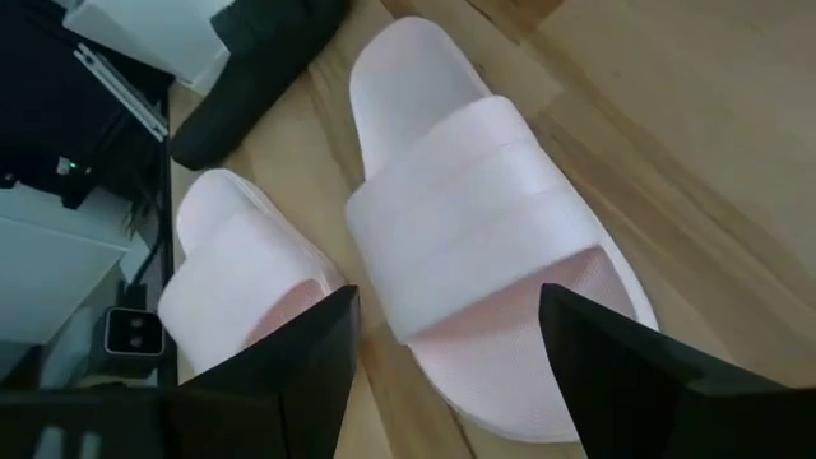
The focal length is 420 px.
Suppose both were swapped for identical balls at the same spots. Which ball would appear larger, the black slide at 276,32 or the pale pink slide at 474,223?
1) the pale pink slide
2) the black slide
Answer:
1
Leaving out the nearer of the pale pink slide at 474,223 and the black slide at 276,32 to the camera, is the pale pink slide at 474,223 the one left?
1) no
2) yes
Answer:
1
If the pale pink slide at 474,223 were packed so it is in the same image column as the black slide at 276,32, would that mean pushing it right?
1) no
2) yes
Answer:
1
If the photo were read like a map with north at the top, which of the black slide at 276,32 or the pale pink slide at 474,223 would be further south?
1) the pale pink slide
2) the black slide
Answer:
1
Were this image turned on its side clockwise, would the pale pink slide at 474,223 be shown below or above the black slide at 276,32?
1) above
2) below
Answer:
2
